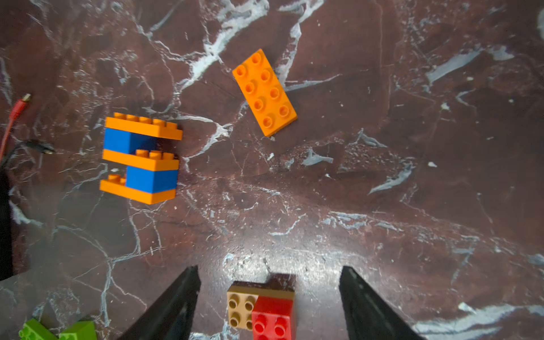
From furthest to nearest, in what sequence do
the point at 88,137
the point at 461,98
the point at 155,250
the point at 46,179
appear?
1. the point at 46,179
2. the point at 88,137
3. the point at 155,250
4. the point at 461,98

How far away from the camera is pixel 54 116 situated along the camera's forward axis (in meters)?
0.252

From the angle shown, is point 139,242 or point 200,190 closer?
point 200,190

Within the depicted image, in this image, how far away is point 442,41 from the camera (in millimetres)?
139

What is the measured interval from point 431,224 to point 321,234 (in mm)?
82

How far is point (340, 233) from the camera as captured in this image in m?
0.162

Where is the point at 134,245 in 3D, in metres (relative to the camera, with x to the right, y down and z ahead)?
(-0.155, 0.086, 0.223)

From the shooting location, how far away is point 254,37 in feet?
0.578

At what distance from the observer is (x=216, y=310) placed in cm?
19.7

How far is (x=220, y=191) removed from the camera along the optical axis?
191 millimetres

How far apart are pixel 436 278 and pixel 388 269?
0.106ft

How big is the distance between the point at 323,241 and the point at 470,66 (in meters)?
0.161

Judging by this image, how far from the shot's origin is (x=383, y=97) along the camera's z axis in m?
0.150

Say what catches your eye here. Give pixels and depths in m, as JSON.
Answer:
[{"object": "spare orange brick", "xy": [264, 92], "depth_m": 0.165}]

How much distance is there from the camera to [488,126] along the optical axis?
0.134 m

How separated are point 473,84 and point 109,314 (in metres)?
0.424

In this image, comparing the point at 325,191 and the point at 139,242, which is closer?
the point at 325,191

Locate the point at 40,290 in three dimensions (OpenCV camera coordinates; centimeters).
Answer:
(-32.4, 16.5, 27.2)
